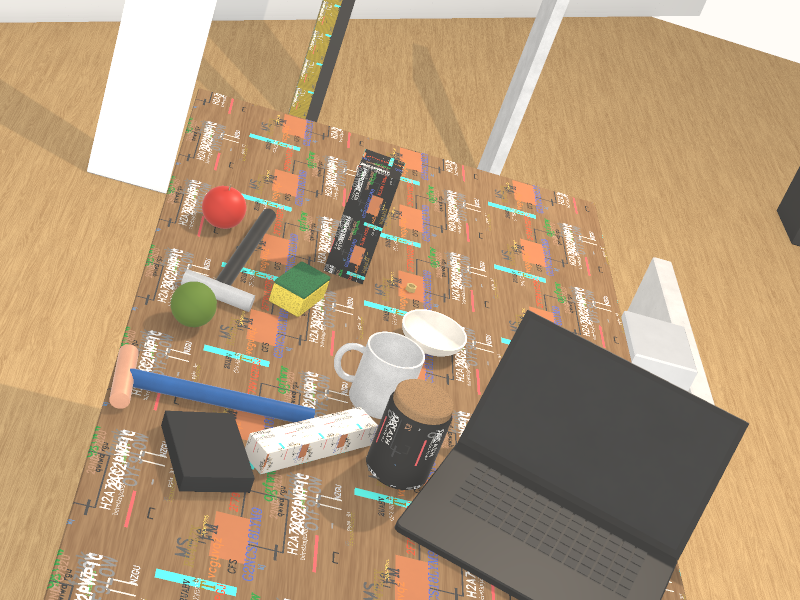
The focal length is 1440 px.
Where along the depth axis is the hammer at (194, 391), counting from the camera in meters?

about 1.94 m

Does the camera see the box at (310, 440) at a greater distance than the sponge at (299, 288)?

no

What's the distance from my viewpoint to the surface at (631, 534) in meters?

about 1.99 m

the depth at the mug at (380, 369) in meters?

about 2.01 m

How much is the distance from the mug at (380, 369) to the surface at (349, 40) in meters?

about 3.34 m

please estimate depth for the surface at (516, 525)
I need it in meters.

about 1.93 m

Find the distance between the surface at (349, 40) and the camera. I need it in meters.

about 5.19 m

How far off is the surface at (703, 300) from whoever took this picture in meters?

about 4.36 m

